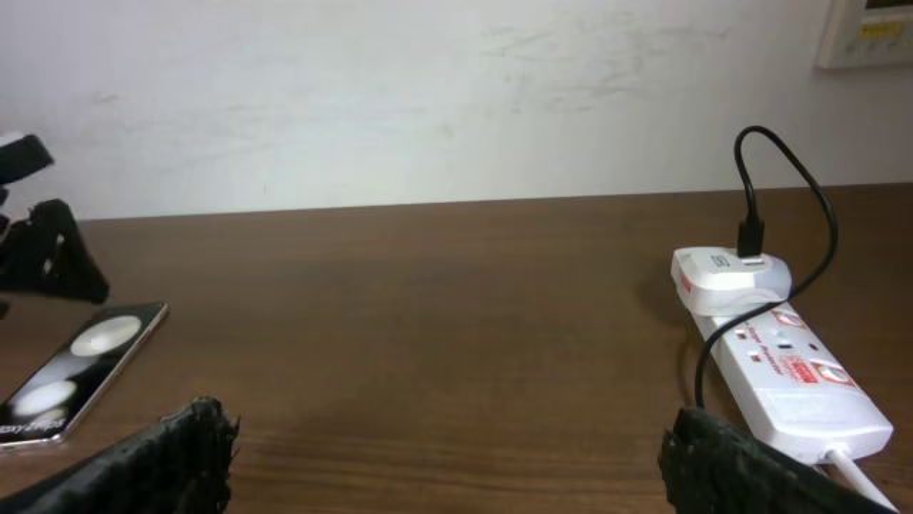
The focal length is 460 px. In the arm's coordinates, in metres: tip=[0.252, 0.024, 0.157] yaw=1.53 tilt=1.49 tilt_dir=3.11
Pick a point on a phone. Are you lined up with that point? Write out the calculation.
Phone: pixel (46, 407)
Where the gripper would land if lowered vertically: below the image
Gap right in the image: about -0.327 m
Gap up in the image: about 0.178 m
Image right, in the arm's axes = (cos(yaw), sin(yaw)) = (cos(1.53), sin(1.53)) = (0.041, 0.999)
Image up, in the arm's axes = (-sin(yaw), cos(yaw)) = (-0.999, 0.041)
Move = gap right * image right + gap up * image up = -0.327 * (0.041, 0.999) + 0.178 * (-0.999, 0.041) = (-0.191, -0.319) m
Goal = tip + move = (0.252, 0.024) + (-0.191, -0.319) = (0.061, -0.295) m
Distance to move = sqrt((-0.191)^2 + (-0.319)^2) = 0.372 m
Lined up (within 0.02 m)? 0.372 >= 0.02, so no
